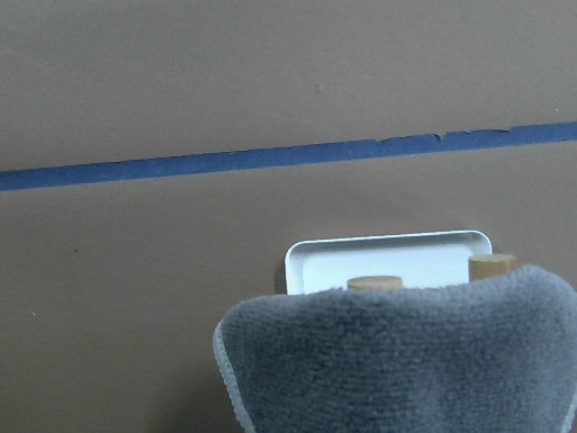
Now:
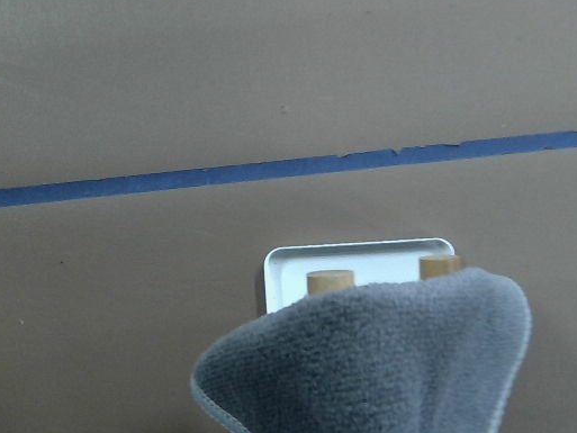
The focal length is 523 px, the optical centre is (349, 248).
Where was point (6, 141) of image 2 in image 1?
[16, 118]
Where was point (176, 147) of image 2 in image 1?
[200, 128]
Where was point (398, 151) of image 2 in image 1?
[442, 136]
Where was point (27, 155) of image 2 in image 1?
[39, 134]
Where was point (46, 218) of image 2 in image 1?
[60, 203]
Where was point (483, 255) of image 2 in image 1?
[531, 251]
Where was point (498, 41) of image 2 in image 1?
[554, 16]
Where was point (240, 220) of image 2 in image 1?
[269, 209]
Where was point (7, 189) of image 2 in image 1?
[17, 171]
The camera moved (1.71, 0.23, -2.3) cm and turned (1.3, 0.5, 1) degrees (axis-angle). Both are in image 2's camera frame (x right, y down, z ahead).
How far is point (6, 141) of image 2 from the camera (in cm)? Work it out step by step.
In image 1: (16, 118)
Lens distortion: small
With the camera's turn undone = (16, 118) rotated by (-1.3, -0.5, -1) degrees = (9, 136)
Disparity in y = 136 − 141 = -5 px, too small to triangulate
Estimated depth ≈ 28.5 cm
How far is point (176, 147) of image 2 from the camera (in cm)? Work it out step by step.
In image 1: (200, 128)
Lens distortion: small
With the camera's turn undone = (200, 128) rotated by (-1.3, -0.5, -1) degrees = (194, 143)
Disparity in x = 194 − 176 = 18 px
Pixels from centre = 194 − 349 = -155 px
Depth = (focal length × move right − pixels from centre × move ahead) / disparity = (523 × 1.71 − (-155) × (-2.3)) / 18 = (894.33 − 356.5) / 18 = 537.83 / 18 = 29.9 cm
